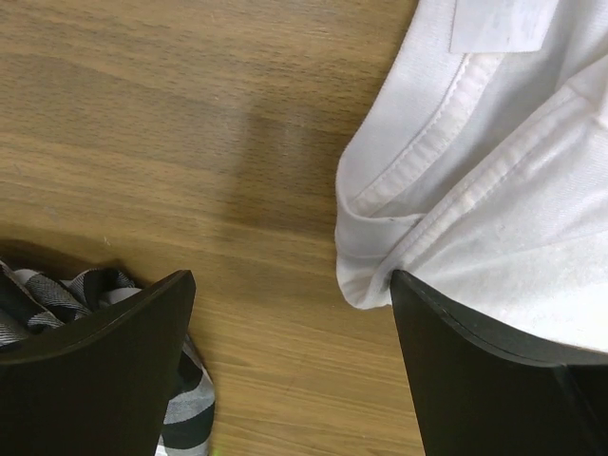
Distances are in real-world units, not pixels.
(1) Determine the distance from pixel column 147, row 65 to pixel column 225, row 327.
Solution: Roughly 13.3 cm.
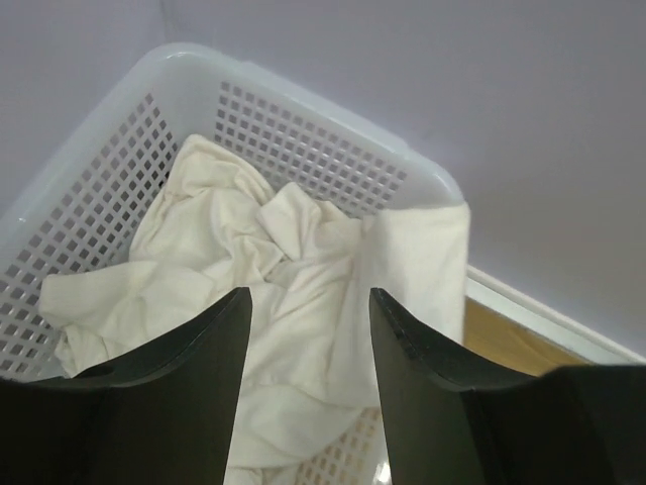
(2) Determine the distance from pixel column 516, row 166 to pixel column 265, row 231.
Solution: Roughly 19.5 cm.
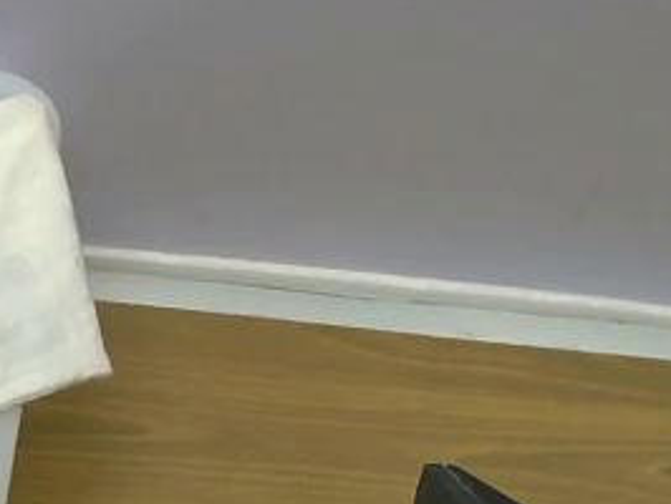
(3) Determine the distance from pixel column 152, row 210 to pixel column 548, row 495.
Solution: Roughly 23.6 cm.
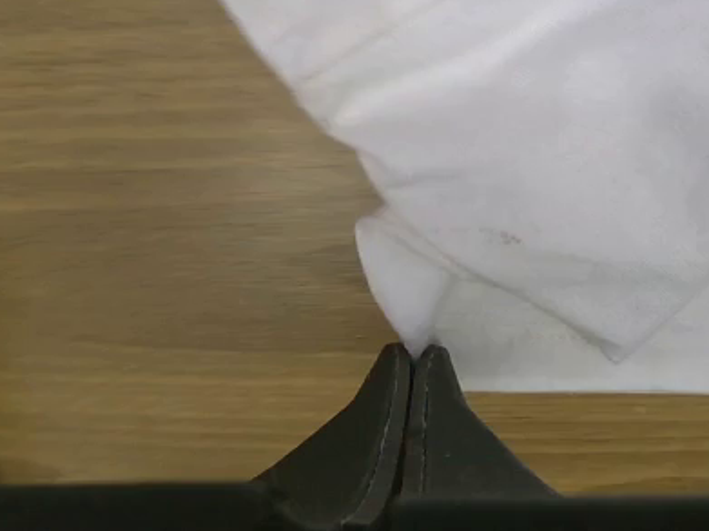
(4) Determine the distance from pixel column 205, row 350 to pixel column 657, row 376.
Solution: Roughly 11.0 cm.
